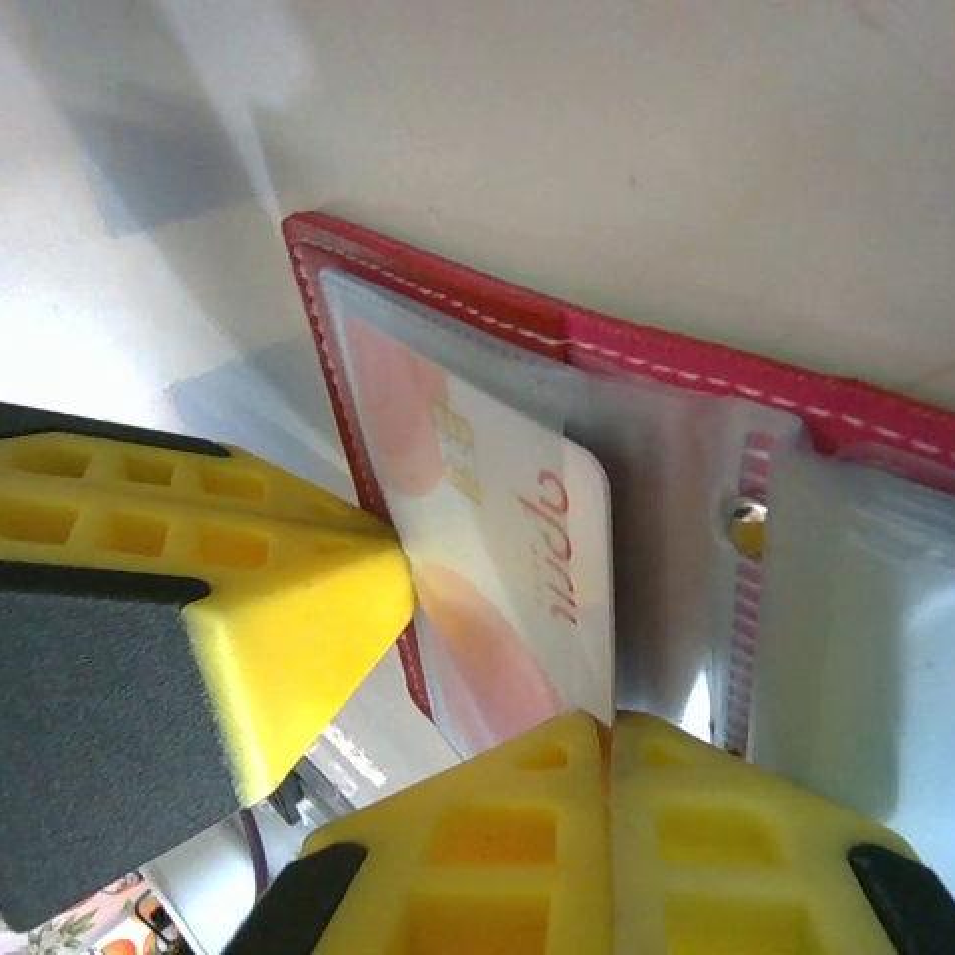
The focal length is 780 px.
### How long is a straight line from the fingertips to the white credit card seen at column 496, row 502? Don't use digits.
three centimetres

